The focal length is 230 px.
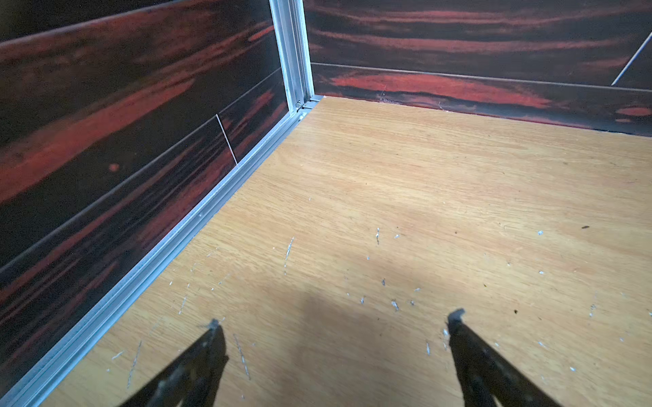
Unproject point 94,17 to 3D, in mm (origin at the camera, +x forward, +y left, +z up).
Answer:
(194, 204, 151)

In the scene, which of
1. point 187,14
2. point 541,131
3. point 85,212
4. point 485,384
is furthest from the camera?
point 541,131

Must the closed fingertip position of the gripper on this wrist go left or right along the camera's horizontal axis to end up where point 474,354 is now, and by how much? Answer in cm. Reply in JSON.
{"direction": "right", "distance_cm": 4.8}

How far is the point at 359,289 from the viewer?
7.50 inches

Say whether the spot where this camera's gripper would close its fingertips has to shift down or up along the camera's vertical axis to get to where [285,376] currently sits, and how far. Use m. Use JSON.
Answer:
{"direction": "down", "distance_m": 0.058}

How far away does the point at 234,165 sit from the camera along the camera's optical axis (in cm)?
37.4

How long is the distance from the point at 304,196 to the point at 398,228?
0.110 metres

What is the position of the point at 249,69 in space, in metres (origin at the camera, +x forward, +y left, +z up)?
(0.359, 0.134, 0.202)

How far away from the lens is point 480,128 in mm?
335

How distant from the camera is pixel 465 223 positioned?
0.226 metres

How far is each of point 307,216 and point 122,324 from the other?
176 mm

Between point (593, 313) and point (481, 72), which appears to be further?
point (481, 72)

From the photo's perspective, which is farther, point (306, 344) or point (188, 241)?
point (188, 241)

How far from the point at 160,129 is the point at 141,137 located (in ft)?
0.073

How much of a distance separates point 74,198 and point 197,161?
12.8cm

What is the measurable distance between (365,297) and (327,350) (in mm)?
47

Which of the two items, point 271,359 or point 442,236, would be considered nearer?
point 271,359

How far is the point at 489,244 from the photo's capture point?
210 millimetres

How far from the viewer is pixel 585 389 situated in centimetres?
14.0

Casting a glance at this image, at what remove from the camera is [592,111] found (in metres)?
0.311

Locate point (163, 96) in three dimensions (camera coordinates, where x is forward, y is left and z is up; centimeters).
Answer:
(26.0, 19.5, 11.8)

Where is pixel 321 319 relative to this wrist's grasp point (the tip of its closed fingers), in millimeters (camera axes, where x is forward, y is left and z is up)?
(81, 10, -32)

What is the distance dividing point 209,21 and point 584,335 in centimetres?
46.7

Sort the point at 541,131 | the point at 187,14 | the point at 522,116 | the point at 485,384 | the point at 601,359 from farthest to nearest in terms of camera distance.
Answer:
the point at 522,116 → the point at 541,131 → the point at 187,14 → the point at 601,359 → the point at 485,384

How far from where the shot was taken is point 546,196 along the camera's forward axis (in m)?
0.242

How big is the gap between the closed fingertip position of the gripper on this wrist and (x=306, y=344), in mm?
86

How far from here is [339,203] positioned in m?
0.255
